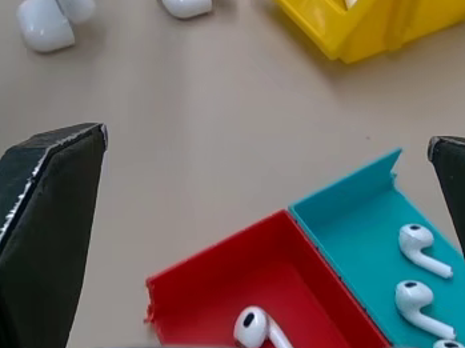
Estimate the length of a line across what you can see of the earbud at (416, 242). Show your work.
True size: about 2.5 cm
Edges: (406, 224), (433, 272)
Apparent size = sqrt((433 - 406)^2 + (272 - 224)^2) = 55 px
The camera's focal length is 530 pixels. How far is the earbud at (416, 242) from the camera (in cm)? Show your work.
Distance from the camera = focal length * true size / apparent size = 530 * 2.5 / 55 = 24.1 cm
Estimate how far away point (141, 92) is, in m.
0.33
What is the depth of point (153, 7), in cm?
39.8
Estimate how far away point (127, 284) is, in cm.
24.3
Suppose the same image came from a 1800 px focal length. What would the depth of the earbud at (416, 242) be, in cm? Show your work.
Distance from the camera = focal length * true size / apparent size = 1800 * 2.5 / 55 = 81.8 cm
